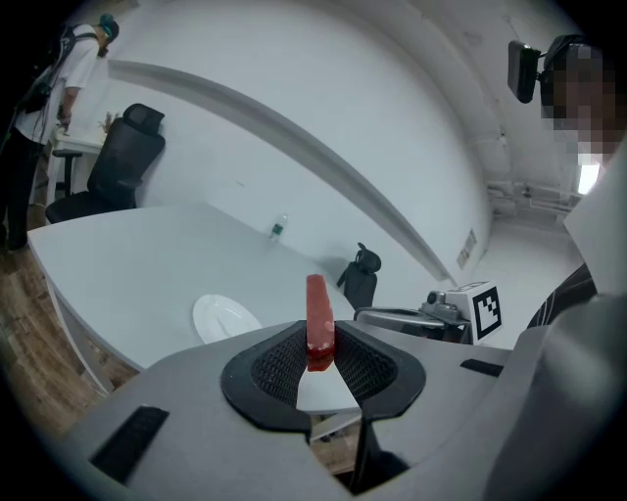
Can you tell how far the spot at (429, 236) is from the camera? Tell me briefly.
It's 127.4cm away.
which one closer to camera, the spot at (257, 263) or the spot at (200, 251)? Tell me briefly.
Should be the spot at (200, 251).
What's the depth to the spot at (278, 240)? Tell me briefly.
The spot at (278, 240) sits about 106.5cm away.
What is the true 3D distance from the spot at (361, 130) to the spot at (257, 263)? Tell me briefly.
Roughly 107.9cm in a straight line.
Checking: how far is the spot at (329, 184) from my camera right now? Tell me briefly.
Maybe 104.6cm.
Compute the depth of the spot at (373, 204) in camera coordinates. Tell me briefly.
117.8cm from the camera.
Could you work out the distance between the spot at (373, 204) and the spot at (429, 236)? Tell me briefly.
About 70.2cm.
Say the depth of the spot at (361, 130). Tell me briefly.
Looks like 84.1cm.
